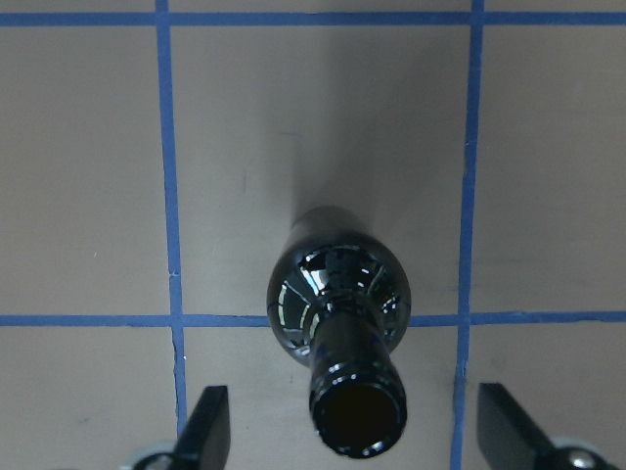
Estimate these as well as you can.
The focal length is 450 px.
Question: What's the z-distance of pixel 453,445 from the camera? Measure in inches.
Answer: Approximately 15.8in.

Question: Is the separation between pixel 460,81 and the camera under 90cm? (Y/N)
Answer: Y.

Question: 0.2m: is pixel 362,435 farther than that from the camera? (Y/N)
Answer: N.

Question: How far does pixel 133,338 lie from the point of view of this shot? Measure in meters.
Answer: Approximately 0.383m.

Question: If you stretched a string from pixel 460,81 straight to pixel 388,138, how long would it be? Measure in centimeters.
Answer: Approximately 7.0cm.

